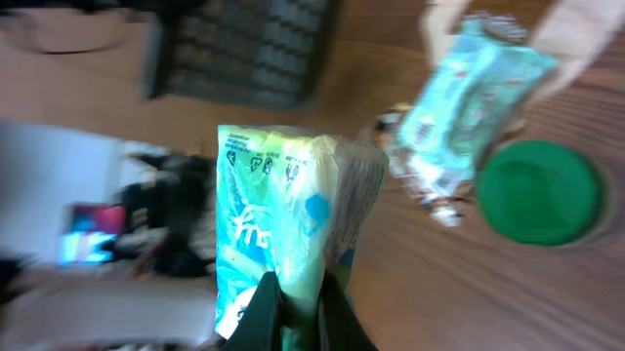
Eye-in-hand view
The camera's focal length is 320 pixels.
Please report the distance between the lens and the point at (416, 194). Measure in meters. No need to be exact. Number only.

0.33

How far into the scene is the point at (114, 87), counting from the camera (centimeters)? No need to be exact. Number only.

72

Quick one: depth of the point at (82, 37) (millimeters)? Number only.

658

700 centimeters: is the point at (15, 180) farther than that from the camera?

No.

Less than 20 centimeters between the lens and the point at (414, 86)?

No.

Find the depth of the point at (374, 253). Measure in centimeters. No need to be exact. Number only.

41

